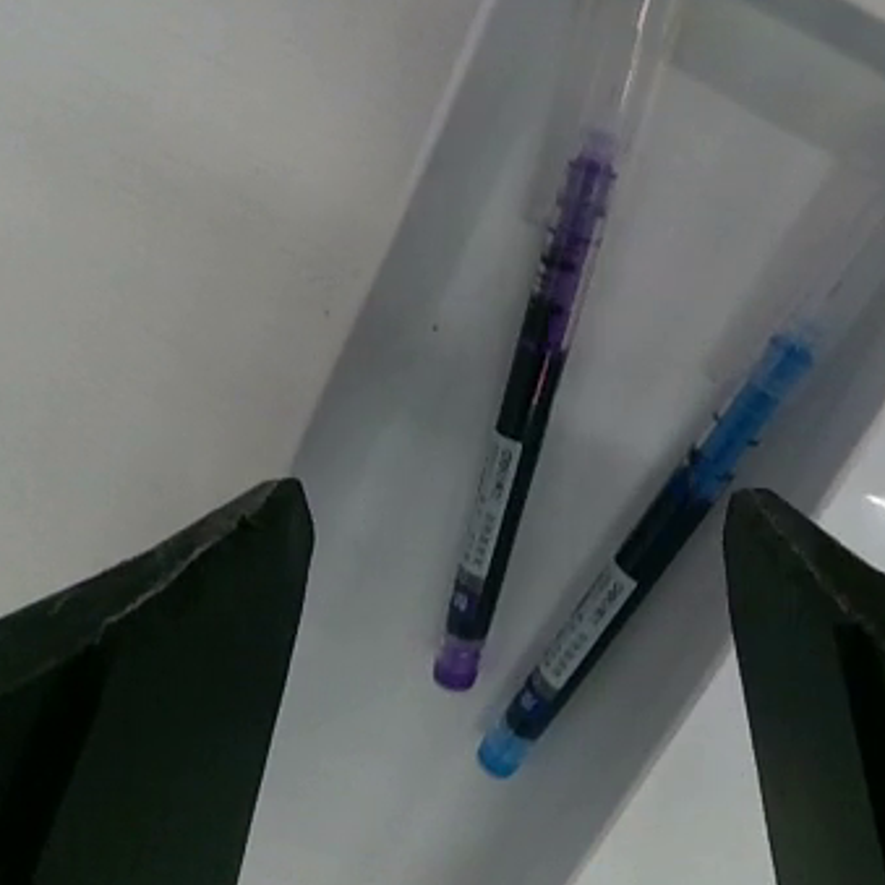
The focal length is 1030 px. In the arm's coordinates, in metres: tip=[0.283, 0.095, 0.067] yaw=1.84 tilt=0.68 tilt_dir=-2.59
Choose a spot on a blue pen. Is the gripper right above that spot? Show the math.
Blue pen: at (648, 554)
Going straight down, the gripper lands at: (581, 423)
Offset right in the picture ≈ 0.014 m
Offset up in the picture ≈ -0.024 m
Picture right, in the arm's axes = (cos(yaw), sin(yaw)) = (cos(1.84), sin(1.84)) = (-0.266, 0.964)
Picture up, in the arm's axes = (-sin(yaw), cos(yaw)) = (-0.964, -0.266)
Move = offset right × picture right + offset up × picture up = 0.014 × (-0.266, 0.964) + (-0.024) × (-0.964, -0.266) = (0.019, 0.020) m
Target = tip + move = (0.283, 0.095) + (0.019, 0.020) = (0.302, 0.115) m
Length of the move = √(0.019² + 0.020²) = 0.028 m
Lined up (within 0.02 m)? 0.028 ≥ 0.02, so no
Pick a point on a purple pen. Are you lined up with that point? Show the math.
Purple pen: at (518, 424)
Going straight down, the gripper lands at: (581, 423)
Offset right in the picture ≈ -0.010 m
Offset up in the picture ≈ 0.001 m
Picture right, in the arm's axes = (cos(yaw), sin(yaw)) = (cos(1.84), sin(1.84)) = (-0.266, 0.964)
Picture up, in the arm's axes = (-sin(yaw), cos(yaw)) = (-0.964, -0.266)
Move = offset right × picture right + offset up × picture up = -0.010 × (-0.266, 0.964) + 0.001 × (-0.964, -0.266) = (0.002, -0.010) m
Target = tip + move = (0.283, 0.095) + (0.002, -0.010) = (0.285, 0.085) m
Length of the move = √(0.002² + (-0.010)²) = 0.010 m
Lined up (within 0.02 m)? 0.010 < 0.02, so yes
